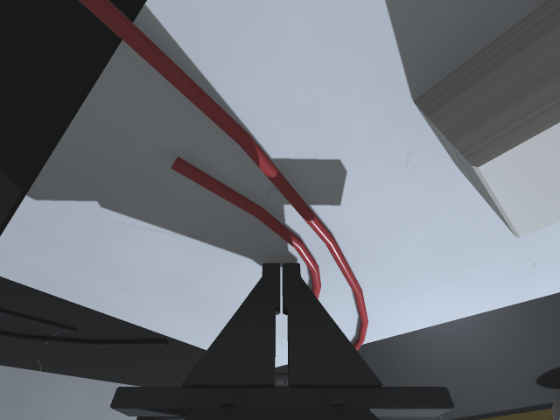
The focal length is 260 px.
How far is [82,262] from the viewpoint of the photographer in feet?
0.44

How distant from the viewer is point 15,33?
0.07 m

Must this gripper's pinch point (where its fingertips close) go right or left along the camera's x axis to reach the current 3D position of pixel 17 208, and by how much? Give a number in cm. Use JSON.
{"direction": "left", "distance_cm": 11.2}

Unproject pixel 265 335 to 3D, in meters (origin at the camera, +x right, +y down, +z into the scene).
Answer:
(-0.006, 0.048, 0.101)

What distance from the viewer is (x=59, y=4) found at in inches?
2.53

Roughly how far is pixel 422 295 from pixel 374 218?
0.07 meters

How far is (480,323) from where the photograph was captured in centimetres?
17.9

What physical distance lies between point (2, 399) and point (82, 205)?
1.709 ft

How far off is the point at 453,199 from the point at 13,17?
0.479 ft

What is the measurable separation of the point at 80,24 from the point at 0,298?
192 millimetres

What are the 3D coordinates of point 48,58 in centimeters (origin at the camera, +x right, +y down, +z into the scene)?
(-6.4, -4.2, 7.2)

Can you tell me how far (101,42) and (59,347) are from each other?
0.27m

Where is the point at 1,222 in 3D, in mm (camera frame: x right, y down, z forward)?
(-125, 6, 118)

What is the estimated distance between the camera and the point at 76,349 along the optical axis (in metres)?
0.23

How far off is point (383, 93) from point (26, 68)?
0.10m

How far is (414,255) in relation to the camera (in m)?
0.13

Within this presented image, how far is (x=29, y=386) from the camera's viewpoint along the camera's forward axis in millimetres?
414

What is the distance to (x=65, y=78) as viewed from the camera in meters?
0.08

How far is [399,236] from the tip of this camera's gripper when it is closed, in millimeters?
57

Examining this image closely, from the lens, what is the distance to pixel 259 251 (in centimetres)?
12.6
